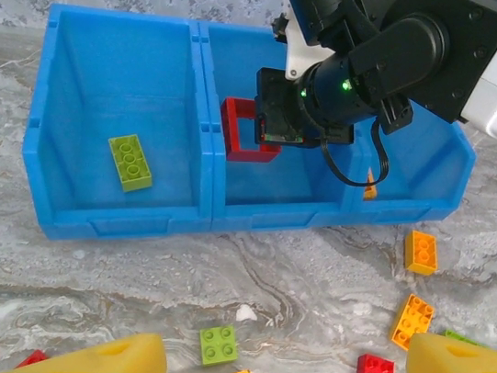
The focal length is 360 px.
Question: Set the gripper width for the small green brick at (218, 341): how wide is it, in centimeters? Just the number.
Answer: 3.2

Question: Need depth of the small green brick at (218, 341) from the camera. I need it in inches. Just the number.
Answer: 13.2

